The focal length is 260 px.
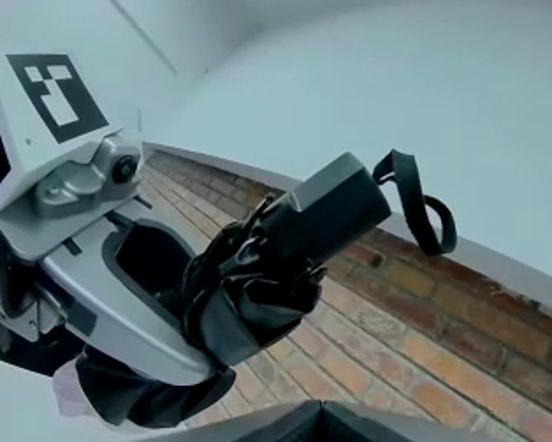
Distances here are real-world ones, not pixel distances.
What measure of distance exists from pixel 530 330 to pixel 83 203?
567 millimetres

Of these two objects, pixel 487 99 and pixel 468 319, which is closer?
pixel 468 319

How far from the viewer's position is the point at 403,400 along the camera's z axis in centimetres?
35.0

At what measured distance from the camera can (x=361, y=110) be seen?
68.0 cm

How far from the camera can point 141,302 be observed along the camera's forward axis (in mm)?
120

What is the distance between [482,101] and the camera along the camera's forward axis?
468 mm

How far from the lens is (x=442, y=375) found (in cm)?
33.8

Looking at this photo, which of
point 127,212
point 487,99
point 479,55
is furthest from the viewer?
point 479,55

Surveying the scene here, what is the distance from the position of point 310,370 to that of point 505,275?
40.4 cm

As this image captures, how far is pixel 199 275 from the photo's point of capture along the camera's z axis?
0.13 m

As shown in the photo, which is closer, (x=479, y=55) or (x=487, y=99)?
(x=487, y=99)

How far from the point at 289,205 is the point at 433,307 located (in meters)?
0.45

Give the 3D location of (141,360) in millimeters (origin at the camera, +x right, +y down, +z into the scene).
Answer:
(-65, 61, 109)

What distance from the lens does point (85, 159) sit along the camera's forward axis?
0.432 feet

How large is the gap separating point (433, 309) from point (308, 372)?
27.9 centimetres

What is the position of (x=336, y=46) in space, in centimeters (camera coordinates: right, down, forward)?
(24.4, -79.4, 110.5)

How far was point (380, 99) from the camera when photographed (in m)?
0.66

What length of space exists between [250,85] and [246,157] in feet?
2.36

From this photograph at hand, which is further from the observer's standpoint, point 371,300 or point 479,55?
point 479,55

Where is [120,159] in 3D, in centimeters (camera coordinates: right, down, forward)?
(-8.6, -3.6, 14.3)

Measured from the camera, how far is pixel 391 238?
55.6cm

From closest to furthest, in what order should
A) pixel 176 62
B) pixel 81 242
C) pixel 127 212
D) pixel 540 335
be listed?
pixel 81 242 < pixel 127 212 < pixel 540 335 < pixel 176 62

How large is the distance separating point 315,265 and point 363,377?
426 mm
